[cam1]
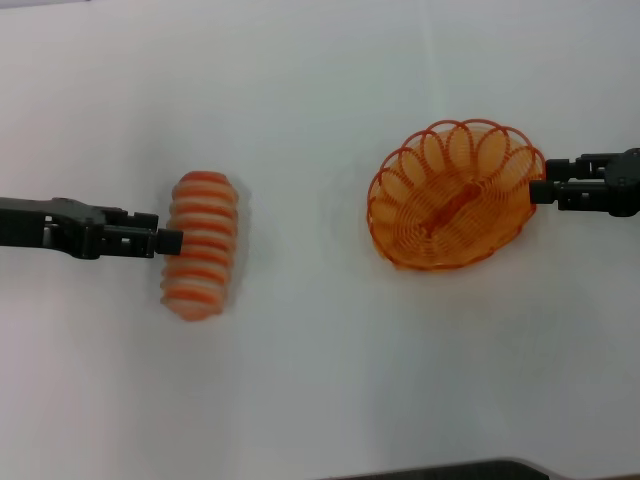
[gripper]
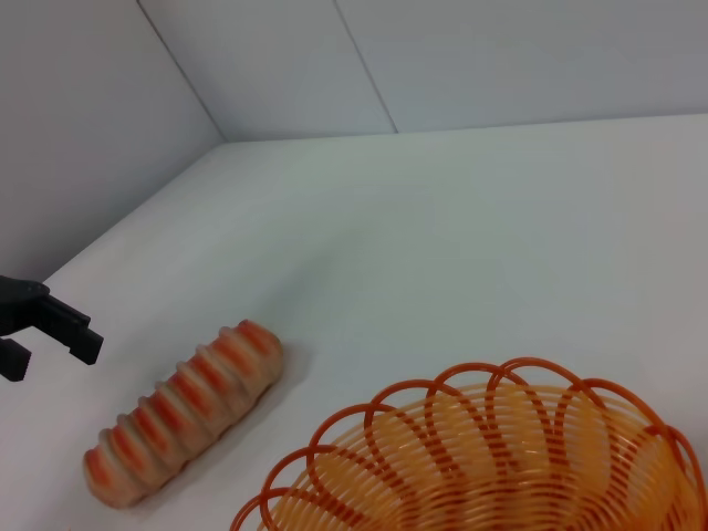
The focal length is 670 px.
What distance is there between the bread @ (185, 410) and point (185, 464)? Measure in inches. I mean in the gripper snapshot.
Around 1.5in
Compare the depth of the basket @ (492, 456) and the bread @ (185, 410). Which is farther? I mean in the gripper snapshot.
The bread
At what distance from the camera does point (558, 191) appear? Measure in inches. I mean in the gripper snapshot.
Around 19.1in
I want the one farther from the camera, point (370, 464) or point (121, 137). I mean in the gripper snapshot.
Point (121, 137)
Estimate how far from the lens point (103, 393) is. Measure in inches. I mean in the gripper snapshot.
Around 22.7in
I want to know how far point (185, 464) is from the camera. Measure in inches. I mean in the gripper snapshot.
Around 17.2in
